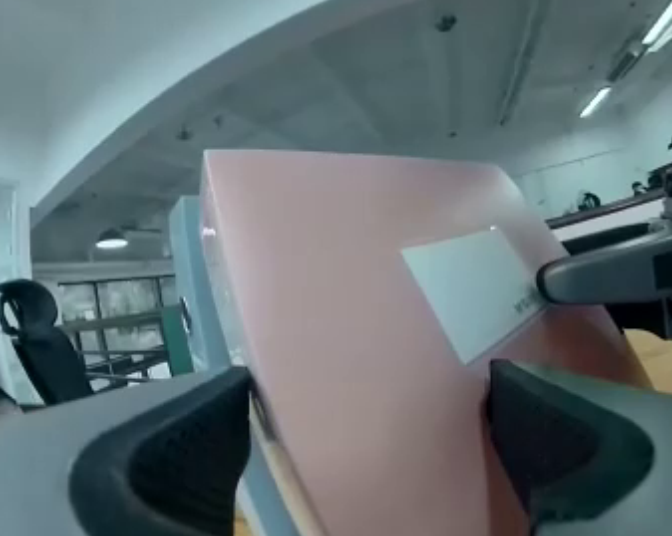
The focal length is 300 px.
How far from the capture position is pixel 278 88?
337.5 centimetres

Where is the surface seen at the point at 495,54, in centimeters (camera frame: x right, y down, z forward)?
(212.8, -285.0, 305.9)

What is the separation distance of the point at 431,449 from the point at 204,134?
15.065 feet

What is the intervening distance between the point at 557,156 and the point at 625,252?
666.9 centimetres

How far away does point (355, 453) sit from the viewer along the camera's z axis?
0.247 feet

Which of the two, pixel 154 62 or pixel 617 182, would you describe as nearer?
pixel 154 62

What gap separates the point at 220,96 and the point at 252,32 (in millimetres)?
2548

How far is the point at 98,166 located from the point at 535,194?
262.44 inches

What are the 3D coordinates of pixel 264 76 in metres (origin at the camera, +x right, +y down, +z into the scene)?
(-0.908, -2.236, 3.098)

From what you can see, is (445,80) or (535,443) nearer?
(535,443)

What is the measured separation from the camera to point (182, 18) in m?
1.406

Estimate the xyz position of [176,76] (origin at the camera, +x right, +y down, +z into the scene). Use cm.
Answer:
(-92.2, -102.5, 138.0)

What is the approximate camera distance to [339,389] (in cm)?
8.1

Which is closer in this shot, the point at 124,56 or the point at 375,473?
the point at 375,473

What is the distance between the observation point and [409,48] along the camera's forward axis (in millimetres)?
2923

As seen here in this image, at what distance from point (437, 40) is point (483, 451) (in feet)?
13.155

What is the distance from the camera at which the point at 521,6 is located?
2.181 m

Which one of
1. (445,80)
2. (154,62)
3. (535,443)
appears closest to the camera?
(535,443)

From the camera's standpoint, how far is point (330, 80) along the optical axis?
3.383 metres

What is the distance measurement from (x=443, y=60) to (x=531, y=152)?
3155 millimetres

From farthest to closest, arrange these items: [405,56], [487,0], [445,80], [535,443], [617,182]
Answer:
1. [617,182]
2. [445,80]
3. [405,56]
4. [487,0]
5. [535,443]

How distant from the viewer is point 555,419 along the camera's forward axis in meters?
0.054

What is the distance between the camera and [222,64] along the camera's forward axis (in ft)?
4.273
